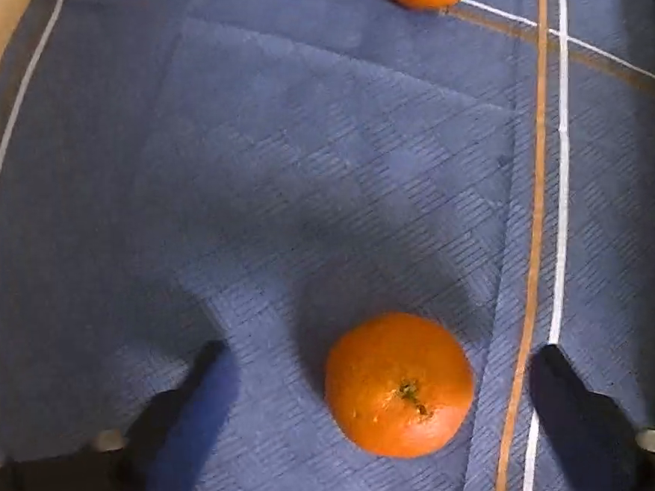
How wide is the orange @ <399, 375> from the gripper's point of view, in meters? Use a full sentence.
The width across the orange @ <399, 375> works out to 0.037 m.
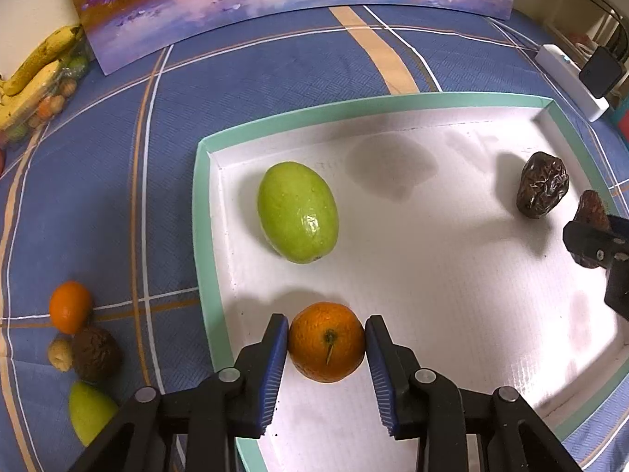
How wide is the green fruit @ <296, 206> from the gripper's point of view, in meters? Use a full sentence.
The width across the green fruit @ <296, 206> works out to 0.036 m.
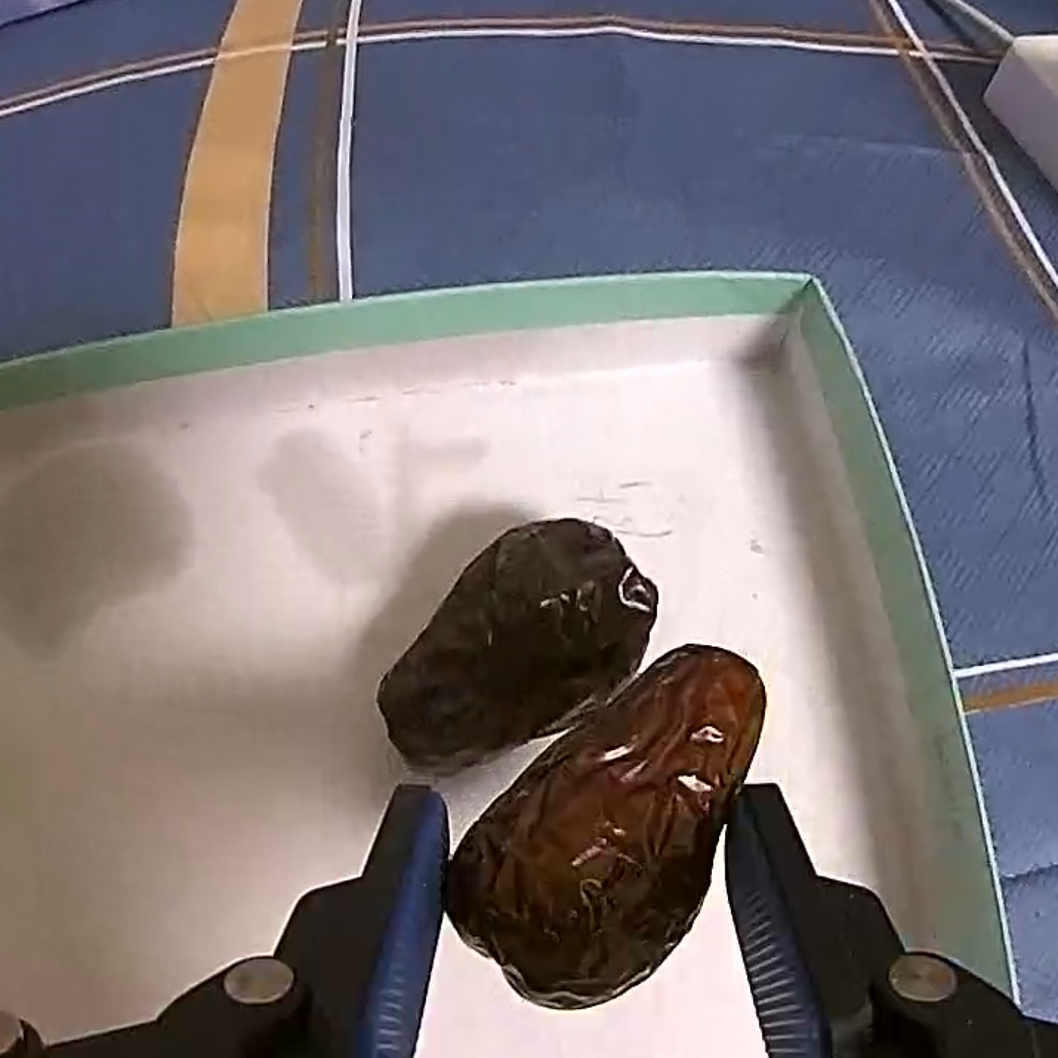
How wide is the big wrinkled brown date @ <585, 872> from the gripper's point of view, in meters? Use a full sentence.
The width across the big wrinkled brown date @ <585, 872> works out to 0.028 m.
